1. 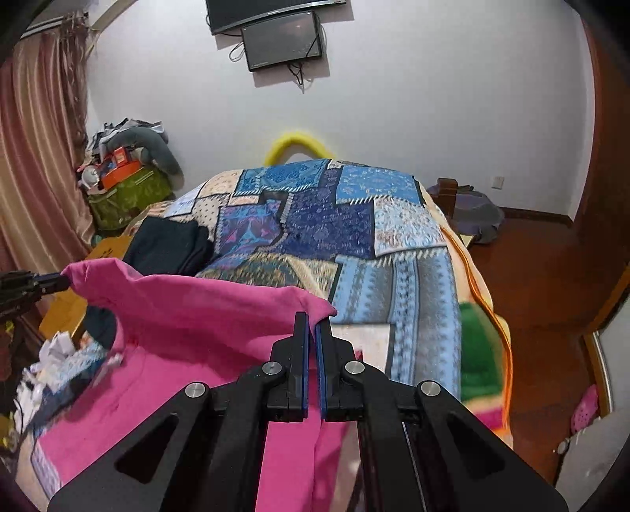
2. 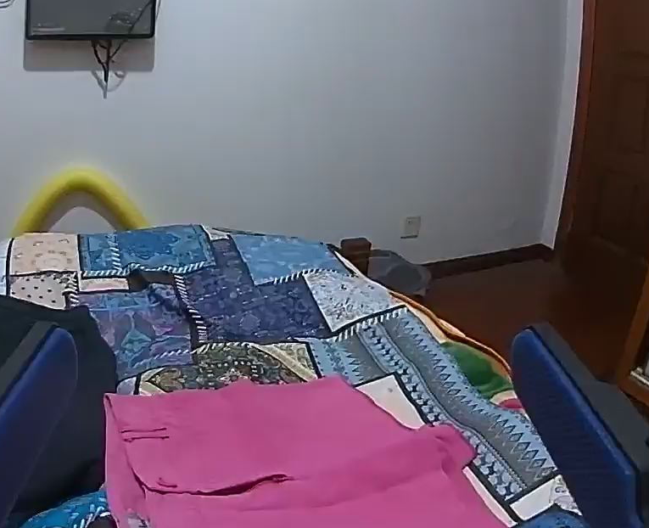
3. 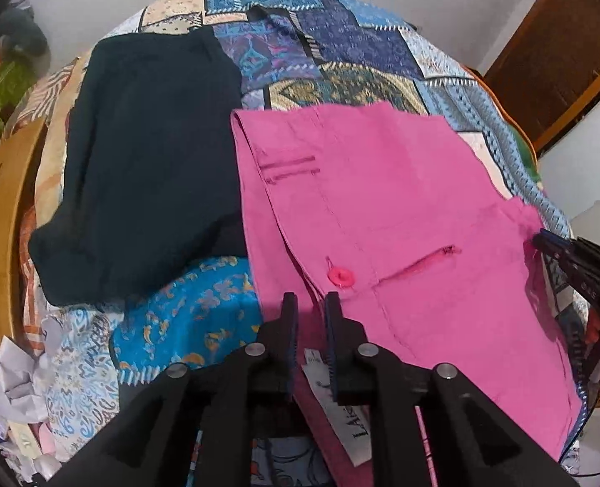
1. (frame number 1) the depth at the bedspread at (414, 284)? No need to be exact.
327 mm.
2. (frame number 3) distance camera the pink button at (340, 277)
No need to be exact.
147 mm.
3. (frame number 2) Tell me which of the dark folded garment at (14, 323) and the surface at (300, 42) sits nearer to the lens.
The dark folded garment at (14, 323).
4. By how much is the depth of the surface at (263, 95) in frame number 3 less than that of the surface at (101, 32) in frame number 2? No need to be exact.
1061 mm.
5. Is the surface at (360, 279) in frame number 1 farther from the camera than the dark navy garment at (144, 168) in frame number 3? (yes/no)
Yes.
